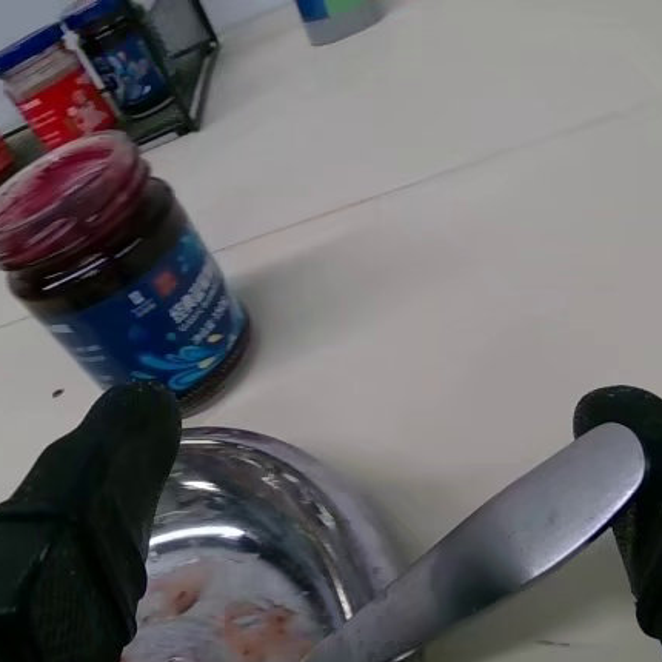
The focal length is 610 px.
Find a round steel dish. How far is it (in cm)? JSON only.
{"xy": [267, 553], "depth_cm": 15.1}
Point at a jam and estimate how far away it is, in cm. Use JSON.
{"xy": [93, 237], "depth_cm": 16.8}
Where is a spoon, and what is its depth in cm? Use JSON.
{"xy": [558, 507], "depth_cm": 7.6}
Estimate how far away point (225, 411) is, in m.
0.203
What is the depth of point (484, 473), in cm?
14.8
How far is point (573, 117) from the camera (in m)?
0.248
